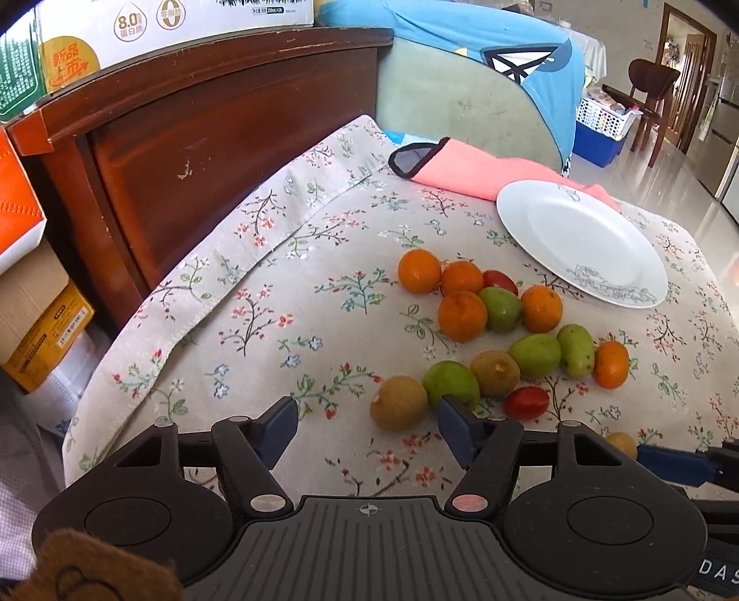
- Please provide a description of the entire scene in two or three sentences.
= A table covered with a floral cloth holds a scattered group of small orange, green, red and brown produce, along with a white plate and a pink fabric item. Dark gripper parts extend into the foreground, and printed cartons stand at the left near a dark reddish-brown wooden panel. In the background, there are a blue cloth draped over a pale green surface, a wooden chair, a blue and white basket and a shiny floor.
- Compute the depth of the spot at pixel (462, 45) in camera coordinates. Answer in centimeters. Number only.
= 36.6
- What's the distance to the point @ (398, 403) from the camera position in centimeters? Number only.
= 16.3
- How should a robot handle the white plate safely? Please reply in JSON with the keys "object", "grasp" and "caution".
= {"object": "white plate", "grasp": "Hold it securely by the rim and keep it level while lifting.", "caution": "Move slowly and set it down gently, as it may be breakable."}
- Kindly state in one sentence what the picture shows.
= The picture shows robotic gripper parts in front of a cloth-covered table bearing assorted small fruit-like items and a white plate in a domestic interior.
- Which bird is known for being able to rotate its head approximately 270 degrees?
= The owl.
